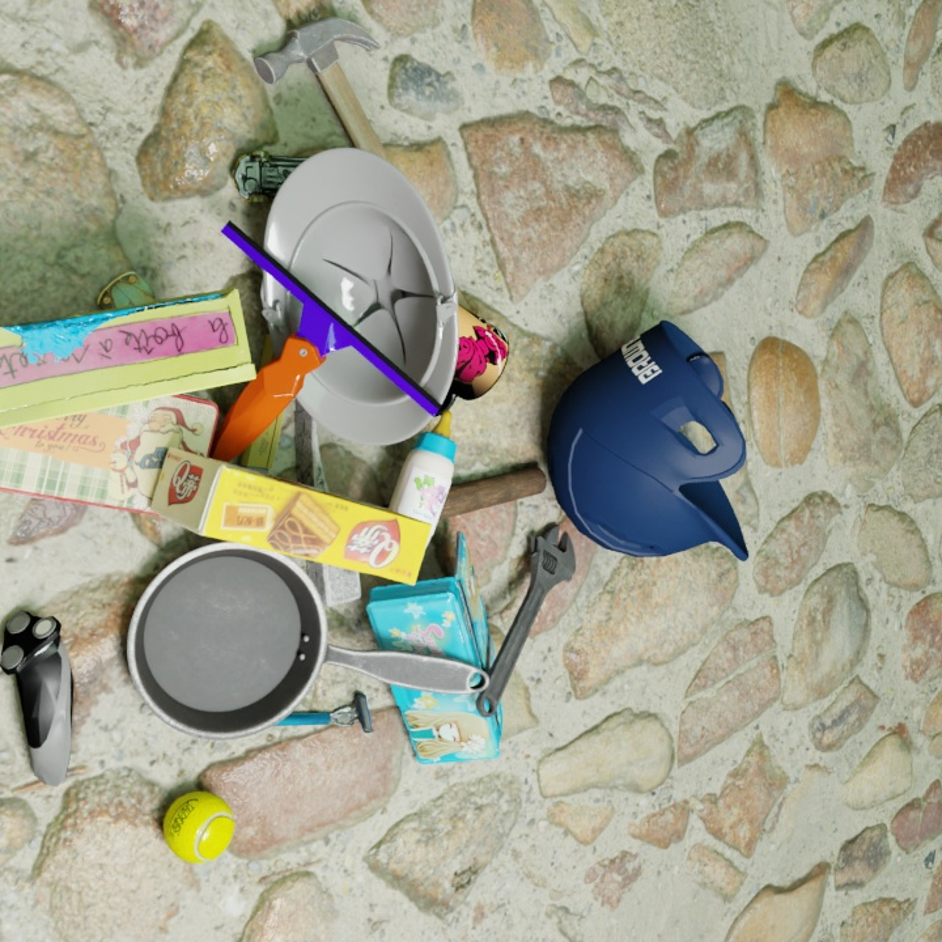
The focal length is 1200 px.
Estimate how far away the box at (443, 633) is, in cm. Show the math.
Opposite edges: (461, 533), (422, 763)
Physical size ≈ 24.8 cm
Size in pixels = √((461 - 422)² + (763 - 533)²) = 233 px
Distance = focal length × physical size / size in pixels = 1200 × 24.8 / 233 = 127.7 cm
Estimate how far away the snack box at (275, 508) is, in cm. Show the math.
Opposite edges: (155, 483), (422, 563)
Physical size ≈ 25.0 cm
Size in pixels = √((422 - 155)² + (563 - 483)²) = 279 px
Distance = focal length × physical size / size in pixels = 1200 × 25.0 / 279 = 107.5 cm
